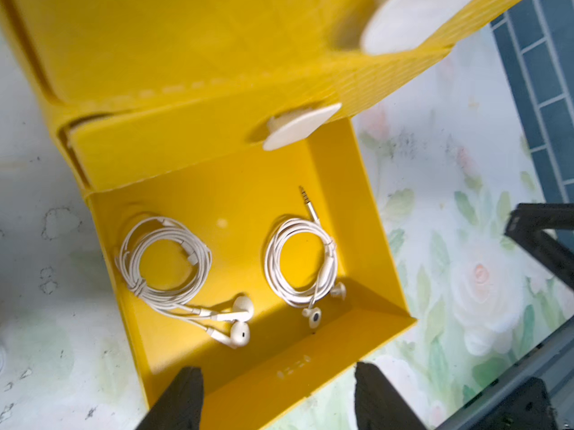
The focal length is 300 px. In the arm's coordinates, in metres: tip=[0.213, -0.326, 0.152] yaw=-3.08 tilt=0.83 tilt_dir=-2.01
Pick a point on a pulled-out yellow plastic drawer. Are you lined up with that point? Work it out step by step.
Pulled-out yellow plastic drawer: at (370, 235)
Going straight down, the gripper lands at: (187, 317)
Offset right in the image ≈ 0.129 m
Offset up in the image ≈ 0.054 m
Image right, in the arm's axes = (cos(yaw), sin(yaw)) = (cos(-3.08), sin(-3.08)) = (-0.998, -0.062)
Image up, in the arm's axes = (-sin(yaw), cos(yaw)) = (0.062, -0.998)
Move = offset right × image right + offset up × image up = 0.129 × (-0.998, -0.062) + 0.054 × (0.062, -0.998) = (-0.125, -0.062) m
Target = tip + move = (0.213, -0.326) + (-0.125, -0.062) = (0.088, -0.388) m
Distance to move = √((-0.125)² + (-0.062)²) = 0.140 m
Lined up (within 0.02 m)? 0.140 ≥ 0.02, so no
